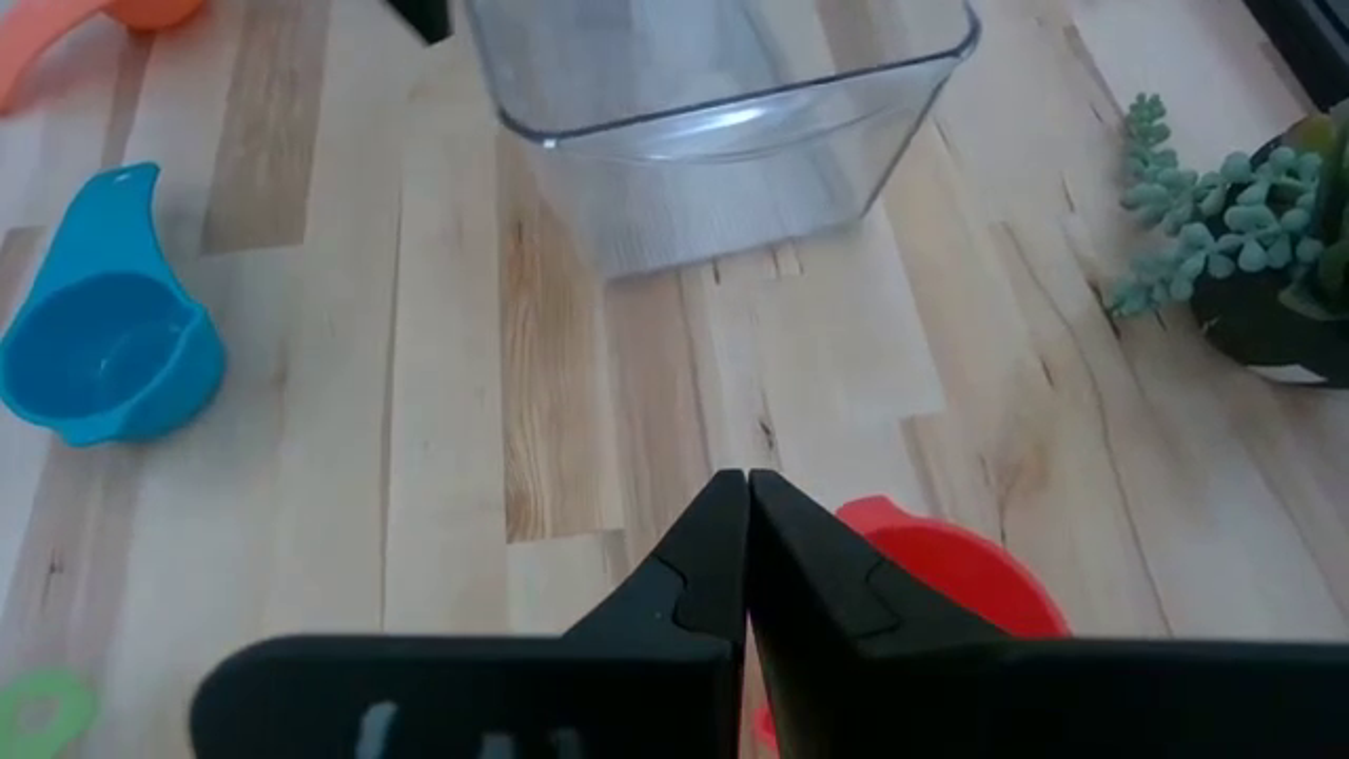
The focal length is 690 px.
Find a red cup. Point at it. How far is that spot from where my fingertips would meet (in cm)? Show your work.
Where the fingertips would meet: at (751, 504), depth ≈ 10.9 cm
Red cup: at (962, 566), depth ≈ 20.2 cm
Forward = object depth − fingertip depth = 20.2 − 10.9 = 9.3 cm
Right of the fingertips ≈ 7.2 cm
Down from the fingertips ≈ 3.4 cm
Total distance = √(forward² + right² + down²) = √(9.3² + 7.2² + 3.4²) = 12.2 cm
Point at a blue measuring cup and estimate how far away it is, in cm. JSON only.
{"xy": [110, 348], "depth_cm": 26.9}
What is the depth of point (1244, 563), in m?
0.24
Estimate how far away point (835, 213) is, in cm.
29.9
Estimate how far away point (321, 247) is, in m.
0.30
